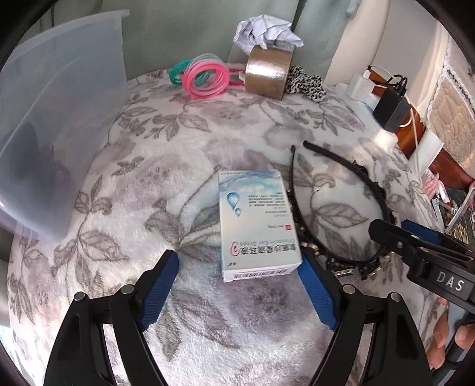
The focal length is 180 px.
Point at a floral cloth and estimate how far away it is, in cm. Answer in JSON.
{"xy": [147, 197], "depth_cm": 14.2}
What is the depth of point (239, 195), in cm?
11.7
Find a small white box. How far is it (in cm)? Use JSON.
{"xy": [259, 243], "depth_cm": 10.2}
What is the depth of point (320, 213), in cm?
14.4
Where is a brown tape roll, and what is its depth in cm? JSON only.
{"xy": [267, 66], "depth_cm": 18.7}
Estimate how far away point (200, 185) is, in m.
0.151
